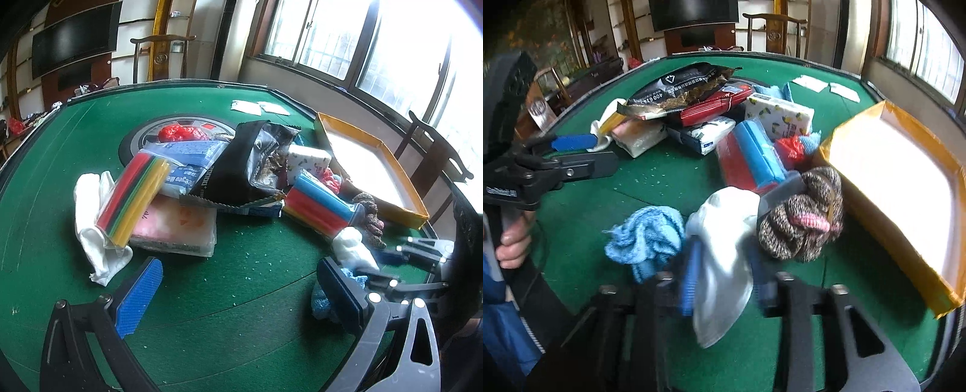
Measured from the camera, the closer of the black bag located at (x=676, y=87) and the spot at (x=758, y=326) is the spot at (x=758, y=326).
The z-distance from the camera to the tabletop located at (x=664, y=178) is 18.1 centimeters.
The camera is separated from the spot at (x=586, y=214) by 15.8 centimeters.
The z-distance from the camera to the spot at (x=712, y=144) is 18.8 centimeters.
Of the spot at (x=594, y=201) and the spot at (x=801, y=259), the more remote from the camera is the spot at (x=594, y=201).
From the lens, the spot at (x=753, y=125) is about 16.0 centimeters away.
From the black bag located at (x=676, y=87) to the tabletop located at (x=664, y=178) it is 9.2 centimeters.
